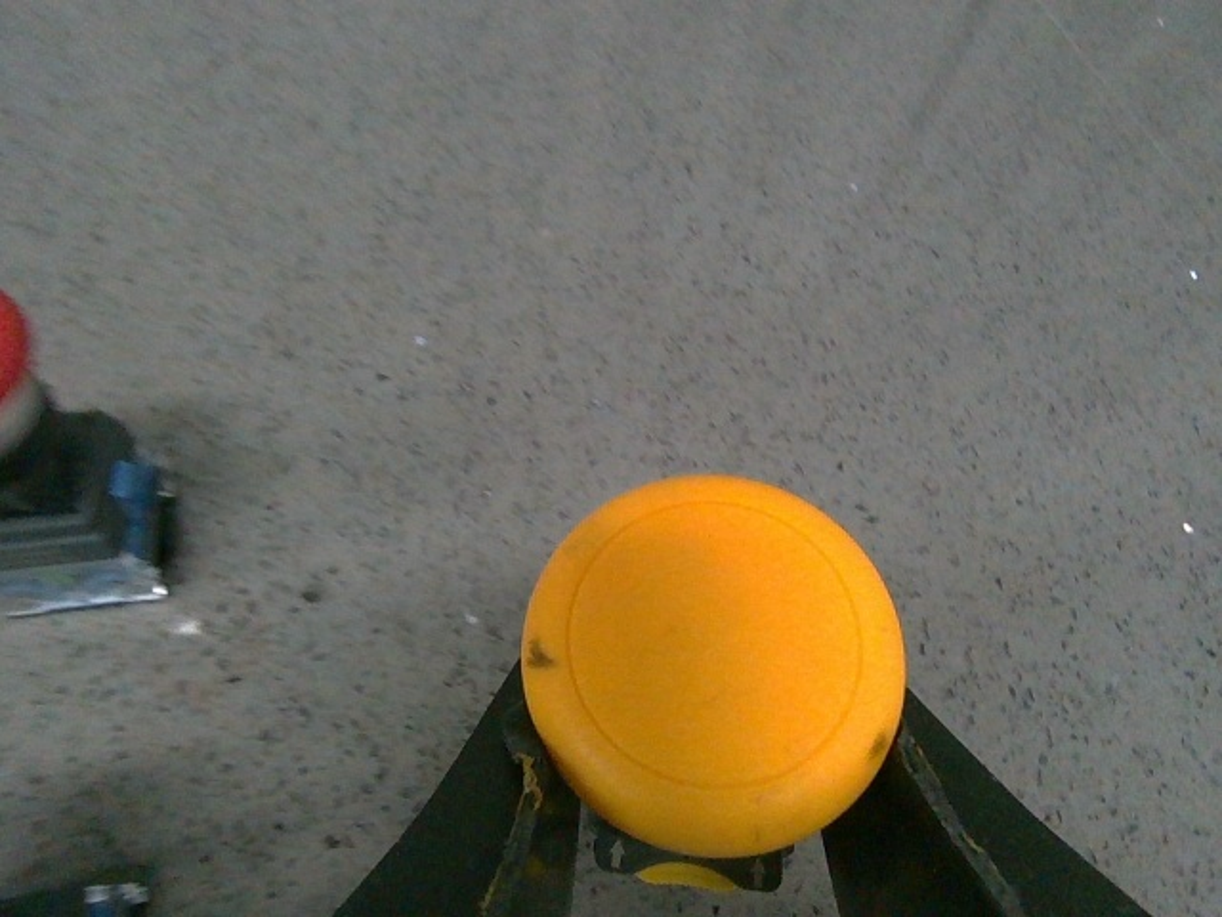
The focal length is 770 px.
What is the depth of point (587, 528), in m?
0.079
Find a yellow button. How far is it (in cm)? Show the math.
Location: (711, 660)
Edge pixels: (616, 499), (815, 832)
Span in pixels = √((815 - 616)² + (832 - 499)²) = 388 px
Actual span ≈ 3.6 cm
Distance = focal length · actual span / span in pixels = 770 · 3.6 / 388 = 7.1 cm
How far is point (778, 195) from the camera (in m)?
0.277
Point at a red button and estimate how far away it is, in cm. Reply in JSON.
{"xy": [58, 518], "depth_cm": 13.9}
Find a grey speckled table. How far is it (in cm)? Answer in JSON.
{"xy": [764, 230], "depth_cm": 26.6}
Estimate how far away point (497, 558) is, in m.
0.186
